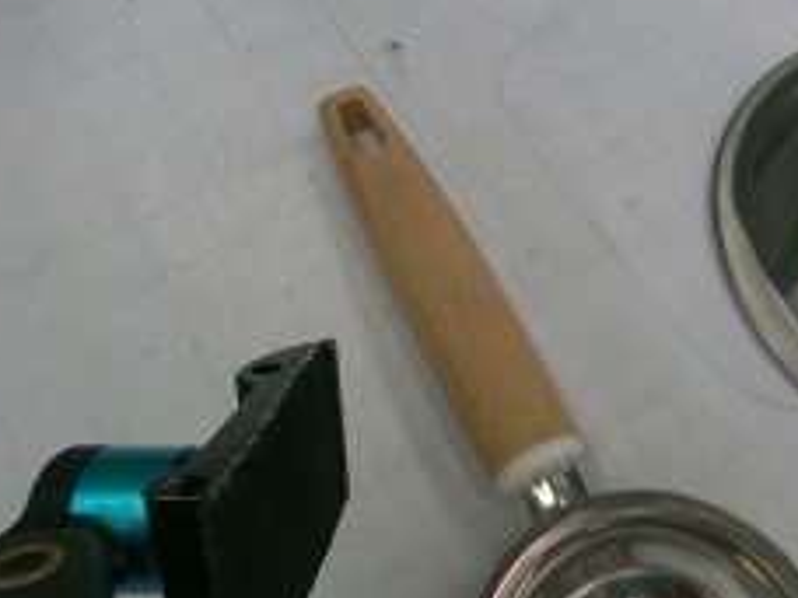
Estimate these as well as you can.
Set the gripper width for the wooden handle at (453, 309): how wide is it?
Roughly 2.2 cm.
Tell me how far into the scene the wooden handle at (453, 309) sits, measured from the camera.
Roughly 17.1 cm.
